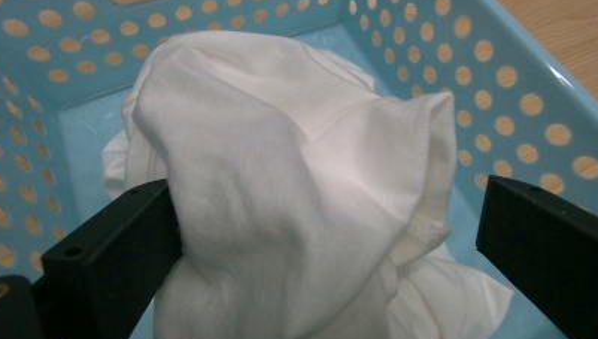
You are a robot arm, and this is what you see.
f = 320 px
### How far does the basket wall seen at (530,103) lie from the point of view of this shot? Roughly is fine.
Roughly 0.13 m

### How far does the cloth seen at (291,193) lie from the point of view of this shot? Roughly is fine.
Roughly 0.07 m

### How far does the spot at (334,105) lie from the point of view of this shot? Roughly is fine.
Roughly 0.11 m

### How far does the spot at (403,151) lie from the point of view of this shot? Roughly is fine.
Roughly 0.09 m

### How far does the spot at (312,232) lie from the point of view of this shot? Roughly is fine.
Roughly 0.06 m

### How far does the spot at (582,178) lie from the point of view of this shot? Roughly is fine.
Roughly 0.12 m

